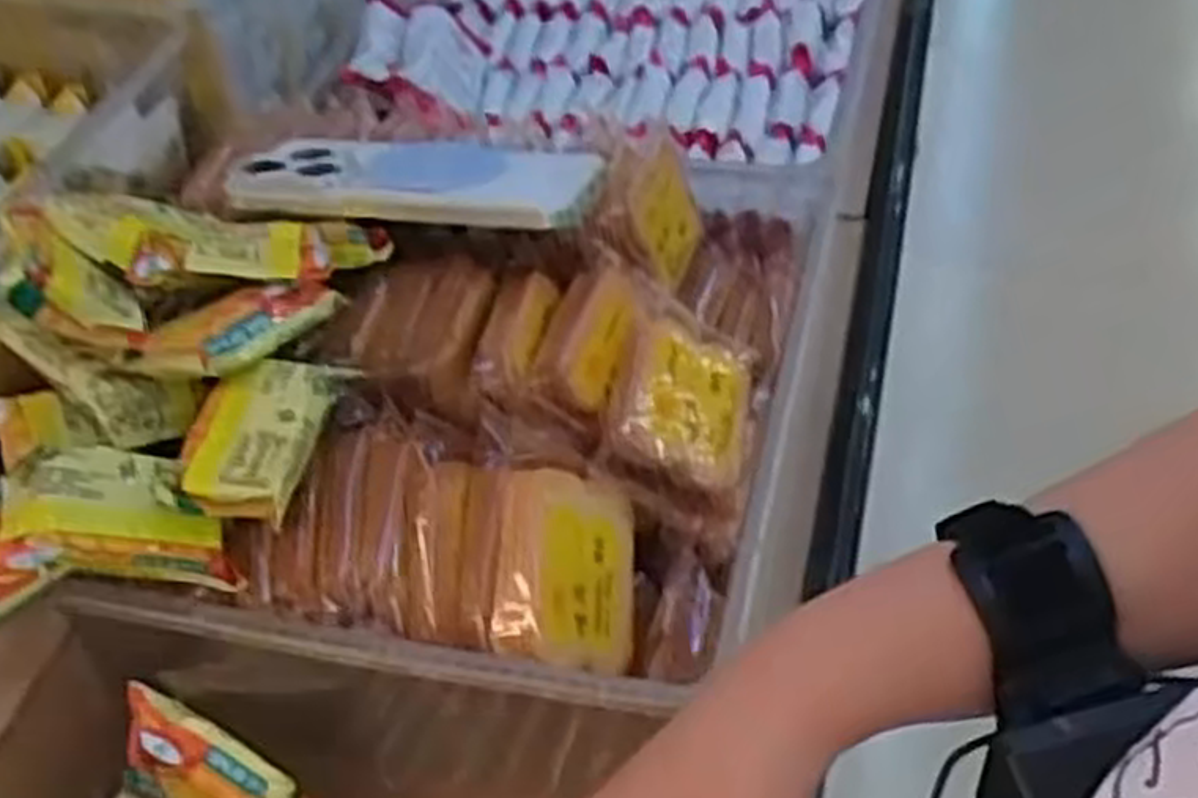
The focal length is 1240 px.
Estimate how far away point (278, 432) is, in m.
0.433
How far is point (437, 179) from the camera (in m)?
0.534
